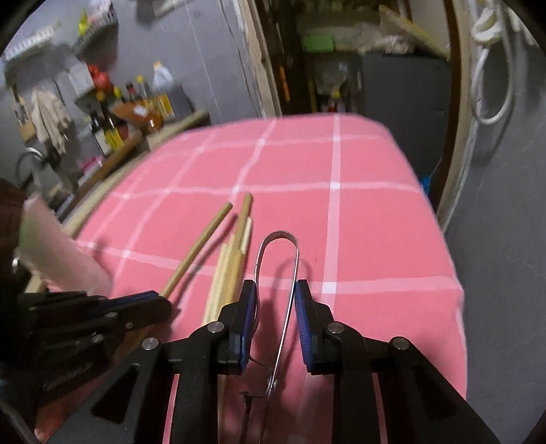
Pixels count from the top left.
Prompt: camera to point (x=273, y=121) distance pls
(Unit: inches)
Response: Around 14.1 inches.

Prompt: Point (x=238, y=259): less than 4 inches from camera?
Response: no

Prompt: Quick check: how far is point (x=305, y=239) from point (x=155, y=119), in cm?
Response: Best guess: 76.4 centimetres.

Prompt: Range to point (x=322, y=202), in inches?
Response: 7.6 inches.

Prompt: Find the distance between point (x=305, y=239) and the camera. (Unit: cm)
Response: Somewhere near 17.1 centimetres.

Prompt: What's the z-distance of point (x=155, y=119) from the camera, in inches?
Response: The camera is 25.5 inches from point (x=155, y=119).

